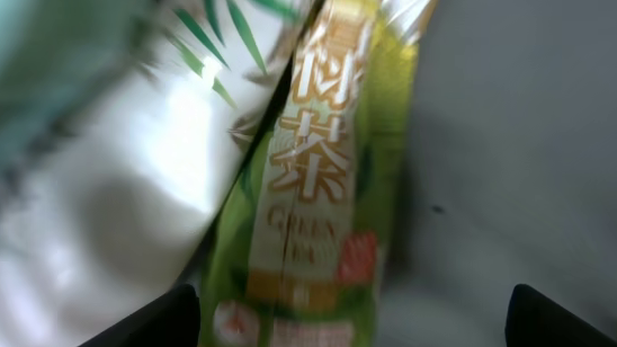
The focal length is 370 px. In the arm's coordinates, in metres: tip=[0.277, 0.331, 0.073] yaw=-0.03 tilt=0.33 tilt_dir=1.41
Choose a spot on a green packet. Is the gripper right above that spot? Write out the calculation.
Green packet: at (294, 269)
Where the gripper would land: (343, 305)
Offset right in the picture: about -0.013 m
Offset up in the picture: about 0.011 m
Picture right, in the arm's axes = (cos(yaw), sin(yaw)) = (cos(-0.03), sin(-0.03)) = (1.000, -0.030)
Picture up, in the arm's axes = (-sin(yaw), cos(yaw)) = (0.030, 1.000)
Move = offset right * picture right + offset up * picture up = -0.013 * (1.000, -0.030) + 0.011 * (0.030, 1.000) = (-0.013, 0.011) m
Goal = tip + move = (0.277, 0.331) + (-0.013, 0.011) = (0.264, 0.342) m
Length of the move = sqrt((-0.013)^2 + 0.011^2) = 0.017 m
Lined up (within 0.02 m)? 0.017 < 0.02, so yes
